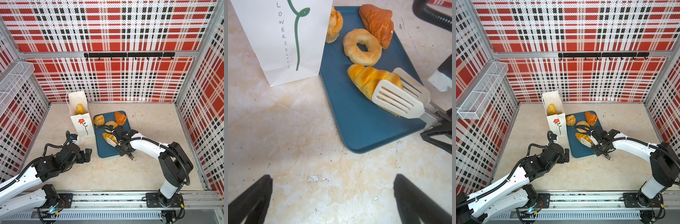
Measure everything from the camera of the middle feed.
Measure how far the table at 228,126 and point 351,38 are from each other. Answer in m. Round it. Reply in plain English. The 3D distance between the table at 228,126 and point 351,38 comes to 0.31 m.
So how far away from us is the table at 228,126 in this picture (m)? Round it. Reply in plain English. From the lens, the table at 228,126 is about 0.22 m away.
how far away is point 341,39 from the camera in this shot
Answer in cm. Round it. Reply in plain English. From the viewpoint of this photo, point 341,39 is 34 cm away.
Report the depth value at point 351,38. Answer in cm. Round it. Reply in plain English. The depth of point 351,38 is 31 cm.
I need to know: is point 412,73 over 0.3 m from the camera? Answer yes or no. yes
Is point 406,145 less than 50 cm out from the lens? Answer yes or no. yes
